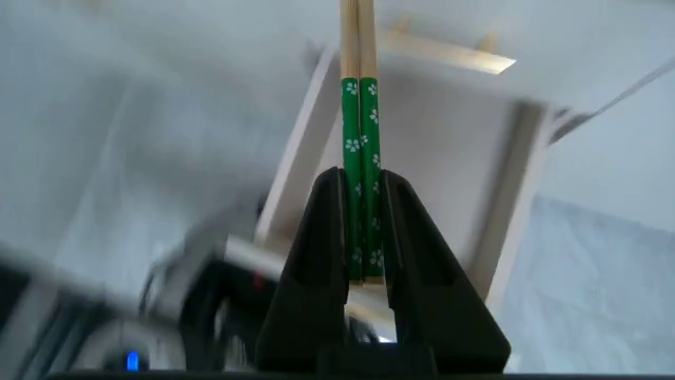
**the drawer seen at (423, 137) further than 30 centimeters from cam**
Yes.

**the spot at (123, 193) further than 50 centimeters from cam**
Yes.

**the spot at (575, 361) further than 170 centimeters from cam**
No.

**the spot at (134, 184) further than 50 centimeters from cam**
Yes.

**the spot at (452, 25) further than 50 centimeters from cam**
No.

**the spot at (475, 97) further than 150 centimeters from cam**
No.

